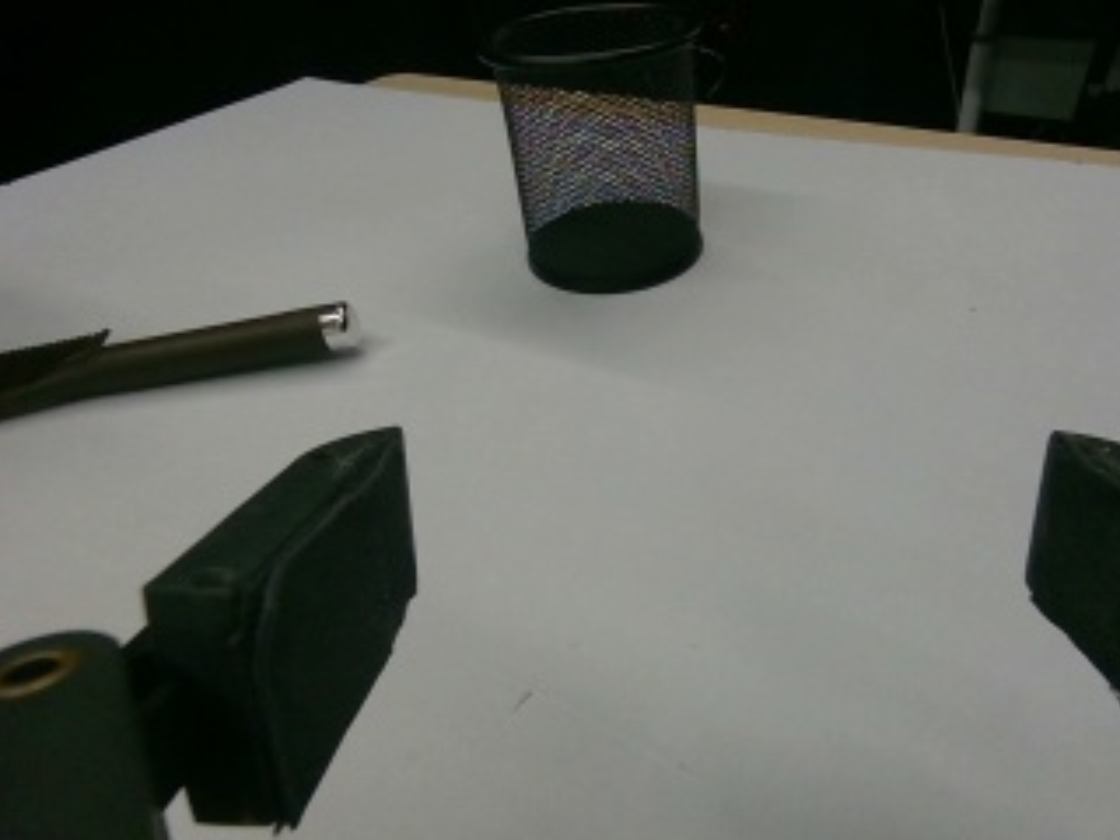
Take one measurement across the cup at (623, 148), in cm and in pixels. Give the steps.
True size ≈ 7.5 cm
Endpoints: (514, 150), (696, 147)
Size in the image = √((696 - 514)² + (150 - 147)²) = 182 px
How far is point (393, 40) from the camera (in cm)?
145.3
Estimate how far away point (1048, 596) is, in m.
0.083
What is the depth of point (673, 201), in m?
0.322
